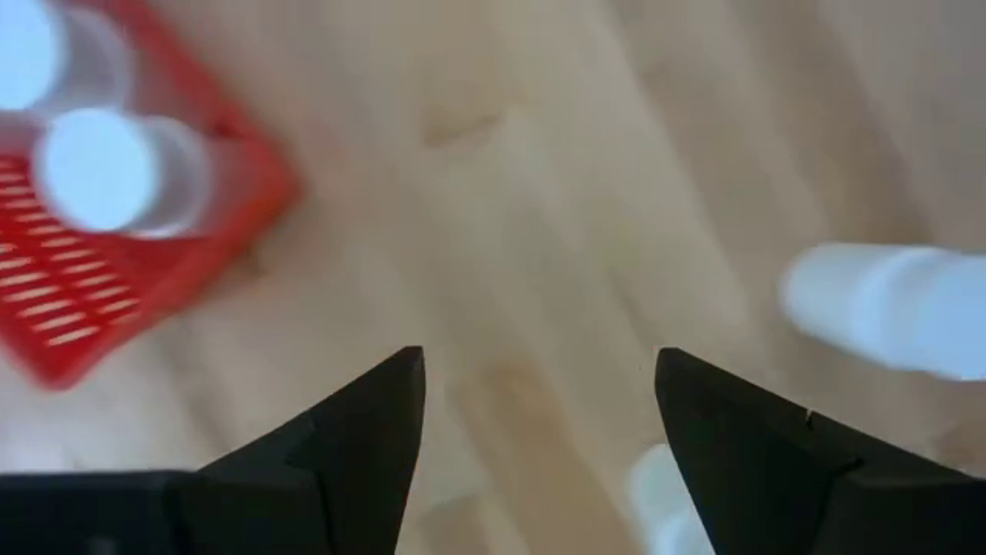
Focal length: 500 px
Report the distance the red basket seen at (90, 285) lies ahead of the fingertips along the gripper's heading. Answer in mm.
90 millimetres.

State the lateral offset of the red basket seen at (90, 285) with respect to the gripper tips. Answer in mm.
175 millimetres to the left.

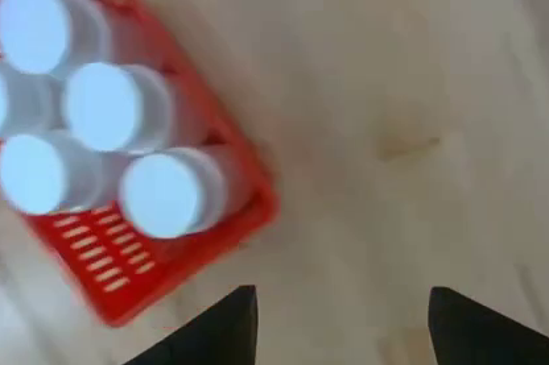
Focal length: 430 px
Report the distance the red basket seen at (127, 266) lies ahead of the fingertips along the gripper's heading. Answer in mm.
114 millimetres.

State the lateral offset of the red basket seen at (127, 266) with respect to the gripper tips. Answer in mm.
108 millimetres to the left.

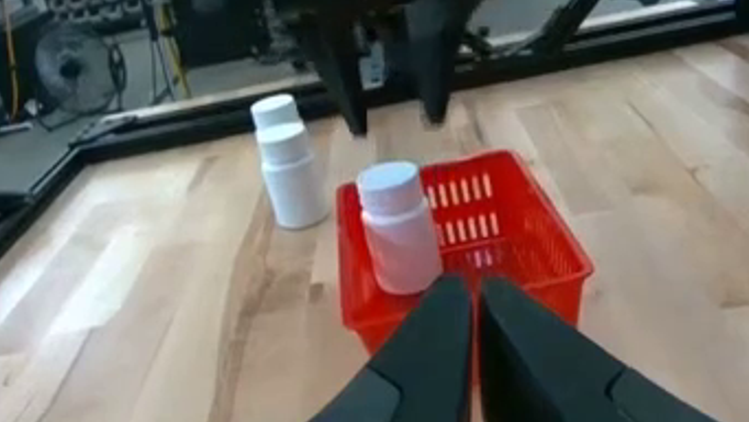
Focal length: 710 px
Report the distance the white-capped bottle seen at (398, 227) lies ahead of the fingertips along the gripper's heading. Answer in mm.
270 millimetres.

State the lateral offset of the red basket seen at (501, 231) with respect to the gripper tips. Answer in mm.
45 millimetres to the right.

